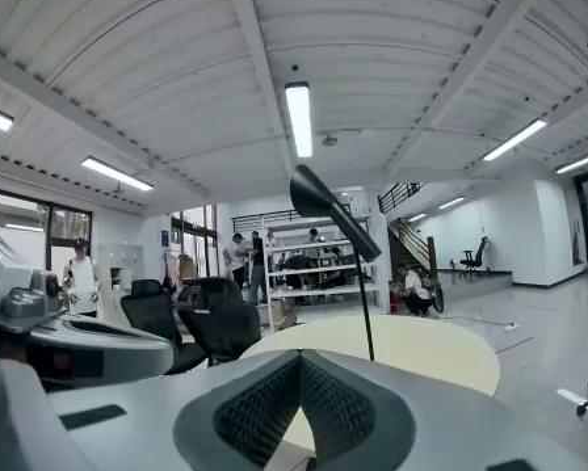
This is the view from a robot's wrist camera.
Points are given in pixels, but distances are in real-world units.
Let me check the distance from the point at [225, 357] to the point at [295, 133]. 220.0 cm
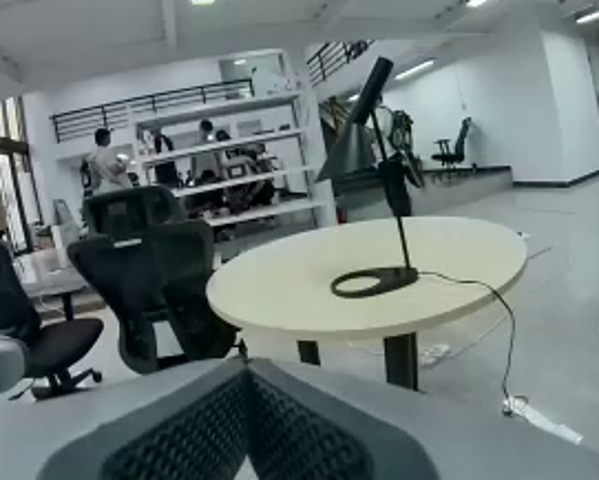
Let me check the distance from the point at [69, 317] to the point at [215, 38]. 361.8 cm
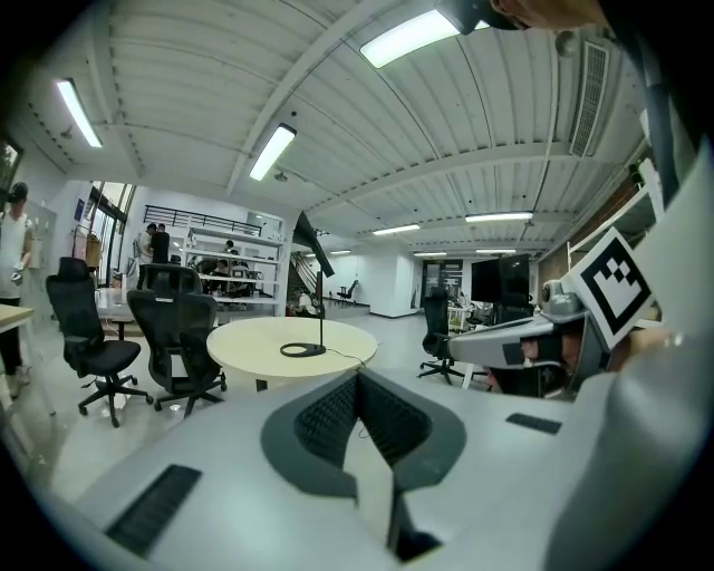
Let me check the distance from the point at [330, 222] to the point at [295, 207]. 126.6 cm
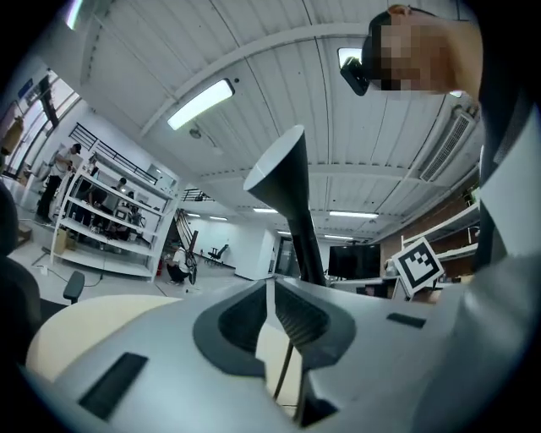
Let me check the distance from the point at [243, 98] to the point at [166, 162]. 261.3 cm
